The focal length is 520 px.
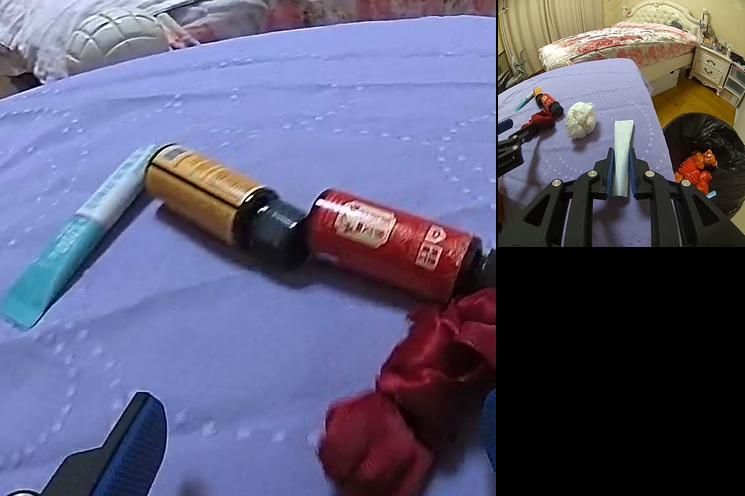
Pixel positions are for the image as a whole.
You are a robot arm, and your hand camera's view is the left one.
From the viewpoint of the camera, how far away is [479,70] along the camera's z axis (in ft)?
0.841

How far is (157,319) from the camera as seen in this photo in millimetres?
168

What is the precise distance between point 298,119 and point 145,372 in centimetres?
14.2

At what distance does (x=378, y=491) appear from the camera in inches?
4.25

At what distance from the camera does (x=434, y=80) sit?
0.252 meters

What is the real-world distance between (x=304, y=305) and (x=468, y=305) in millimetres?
55

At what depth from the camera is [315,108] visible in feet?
0.803

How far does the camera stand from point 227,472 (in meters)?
0.127

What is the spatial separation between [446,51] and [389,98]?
0.072 metres

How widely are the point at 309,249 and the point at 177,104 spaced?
14.0 centimetres

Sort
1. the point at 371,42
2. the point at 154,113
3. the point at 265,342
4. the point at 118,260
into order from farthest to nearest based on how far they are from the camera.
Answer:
1. the point at 371,42
2. the point at 154,113
3. the point at 118,260
4. the point at 265,342

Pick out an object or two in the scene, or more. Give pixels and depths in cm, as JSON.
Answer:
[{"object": "yellow-labelled bottle", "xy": [207, 190], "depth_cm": 18.1}, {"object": "red-labelled bottle", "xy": [401, 238], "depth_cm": 14.9}, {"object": "bunched red cloth", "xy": [434, 392], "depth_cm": 11.1}, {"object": "small teal tube", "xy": [78, 238], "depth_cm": 19.3}]

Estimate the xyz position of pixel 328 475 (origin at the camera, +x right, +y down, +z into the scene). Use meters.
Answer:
(0.018, 0.053, 0.112)

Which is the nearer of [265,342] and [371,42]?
[265,342]

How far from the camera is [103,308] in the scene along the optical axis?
0.576 feet

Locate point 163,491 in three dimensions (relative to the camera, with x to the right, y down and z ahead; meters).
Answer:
(-0.024, 0.063, 0.126)

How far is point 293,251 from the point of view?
167 millimetres

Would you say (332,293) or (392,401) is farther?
(332,293)
